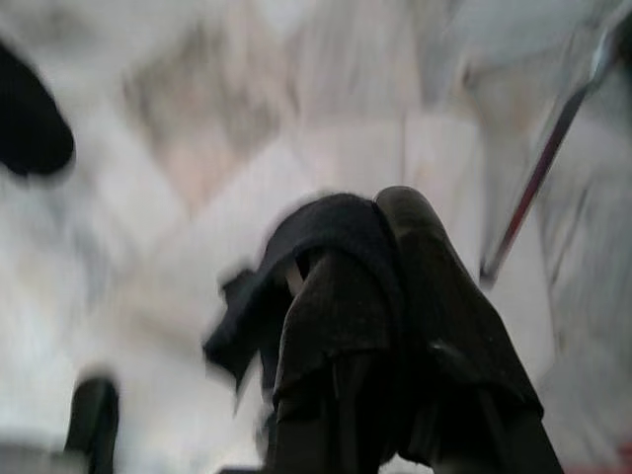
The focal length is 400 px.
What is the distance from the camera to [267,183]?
0.719m

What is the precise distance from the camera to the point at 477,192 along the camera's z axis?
0.740 m

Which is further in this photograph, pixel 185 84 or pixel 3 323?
pixel 185 84

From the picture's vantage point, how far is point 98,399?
602 millimetres

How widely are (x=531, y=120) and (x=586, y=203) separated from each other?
193 millimetres

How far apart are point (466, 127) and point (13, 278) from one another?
85.8cm

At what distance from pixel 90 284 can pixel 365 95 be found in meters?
0.603

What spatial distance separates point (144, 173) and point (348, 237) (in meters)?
0.730

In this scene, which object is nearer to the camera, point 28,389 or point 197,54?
point 28,389

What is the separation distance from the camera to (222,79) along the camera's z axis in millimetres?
778

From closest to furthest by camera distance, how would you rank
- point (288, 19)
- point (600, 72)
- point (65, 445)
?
point (600, 72), point (65, 445), point (288, 19)

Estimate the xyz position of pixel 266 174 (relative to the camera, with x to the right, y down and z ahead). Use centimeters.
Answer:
(-9.1, -10.7, 72.3)

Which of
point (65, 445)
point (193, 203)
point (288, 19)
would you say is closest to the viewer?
point (65, 445)

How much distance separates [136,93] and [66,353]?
0.484 meters

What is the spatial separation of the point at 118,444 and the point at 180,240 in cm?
32.8

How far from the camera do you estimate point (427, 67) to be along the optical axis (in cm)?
80.9

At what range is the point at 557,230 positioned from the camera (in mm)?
726

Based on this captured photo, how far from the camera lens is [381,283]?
65 mm

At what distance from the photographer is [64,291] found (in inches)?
26.12

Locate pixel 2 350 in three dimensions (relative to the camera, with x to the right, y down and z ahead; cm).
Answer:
(-50.4, 18.6, 64.0)

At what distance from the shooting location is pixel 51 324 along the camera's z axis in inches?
25.60

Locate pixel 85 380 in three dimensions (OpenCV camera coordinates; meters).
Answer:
(-0.360, 0.228, 0.620)

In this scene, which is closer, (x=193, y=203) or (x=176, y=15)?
(x=193, y=203)
